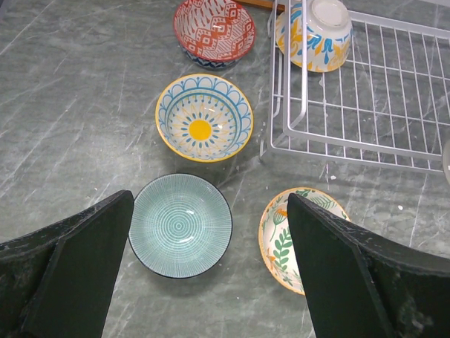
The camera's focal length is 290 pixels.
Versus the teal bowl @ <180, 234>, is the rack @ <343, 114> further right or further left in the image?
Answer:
Right
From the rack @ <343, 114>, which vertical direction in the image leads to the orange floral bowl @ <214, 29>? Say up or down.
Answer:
Up
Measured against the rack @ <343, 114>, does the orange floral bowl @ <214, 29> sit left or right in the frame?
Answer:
Left
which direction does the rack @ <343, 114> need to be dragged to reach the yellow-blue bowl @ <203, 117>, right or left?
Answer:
Left
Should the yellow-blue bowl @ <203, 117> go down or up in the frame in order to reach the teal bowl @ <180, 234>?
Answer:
Down
